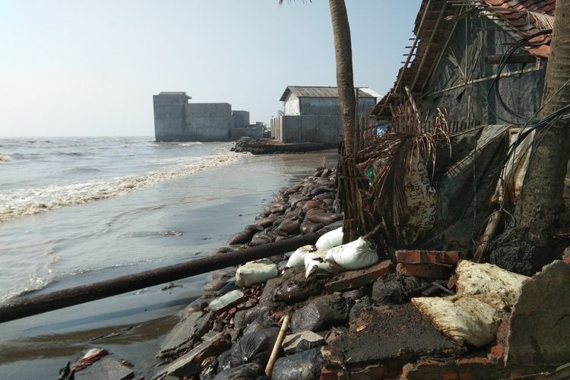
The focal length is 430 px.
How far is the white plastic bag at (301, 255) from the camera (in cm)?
502.0
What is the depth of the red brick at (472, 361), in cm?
281.8
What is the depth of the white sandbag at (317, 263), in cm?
448.8
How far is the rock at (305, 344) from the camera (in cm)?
342.4
